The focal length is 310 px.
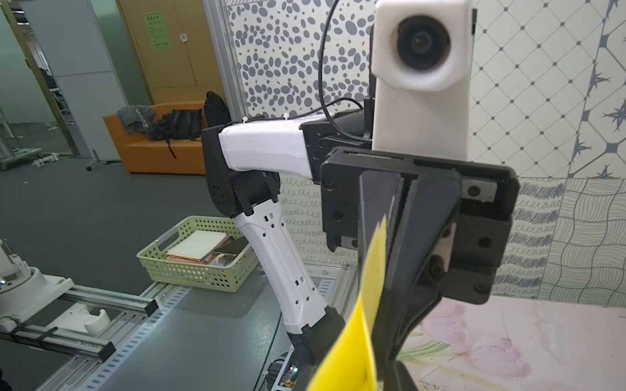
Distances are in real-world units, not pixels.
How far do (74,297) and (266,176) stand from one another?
0.733 metres

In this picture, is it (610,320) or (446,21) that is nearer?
(446,21)

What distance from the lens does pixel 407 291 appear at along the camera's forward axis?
0.105 meters

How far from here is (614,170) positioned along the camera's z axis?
0.511 m

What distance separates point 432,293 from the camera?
0.145 m

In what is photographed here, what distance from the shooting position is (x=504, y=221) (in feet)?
0.471

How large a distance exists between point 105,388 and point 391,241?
2.453 ft

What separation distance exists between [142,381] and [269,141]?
1.839 feet

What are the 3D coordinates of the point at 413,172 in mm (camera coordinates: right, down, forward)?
(49, -10, 144)

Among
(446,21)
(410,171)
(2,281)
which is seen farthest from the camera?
(2,281)

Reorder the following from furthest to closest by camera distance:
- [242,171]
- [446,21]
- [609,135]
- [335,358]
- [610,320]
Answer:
[610,320] → [609,135] → [242,171] → [446,21] → [335,358]

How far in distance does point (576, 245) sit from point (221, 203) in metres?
0.715

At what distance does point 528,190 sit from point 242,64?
0.655 metres

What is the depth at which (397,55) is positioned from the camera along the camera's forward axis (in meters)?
0.122

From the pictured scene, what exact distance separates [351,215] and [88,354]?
30.61 inches

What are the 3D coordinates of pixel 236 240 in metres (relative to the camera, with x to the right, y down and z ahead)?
(-0.212, 0.120, 0.907)

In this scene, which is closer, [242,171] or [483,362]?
[242,171]

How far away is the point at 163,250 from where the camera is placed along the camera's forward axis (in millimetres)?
943

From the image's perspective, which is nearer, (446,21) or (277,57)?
(446,21)

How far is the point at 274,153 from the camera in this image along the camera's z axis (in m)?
0.352

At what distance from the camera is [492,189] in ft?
0.470

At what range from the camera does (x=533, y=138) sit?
0.540m

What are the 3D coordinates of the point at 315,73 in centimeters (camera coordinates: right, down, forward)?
(1.0, -23.4, 64.3)
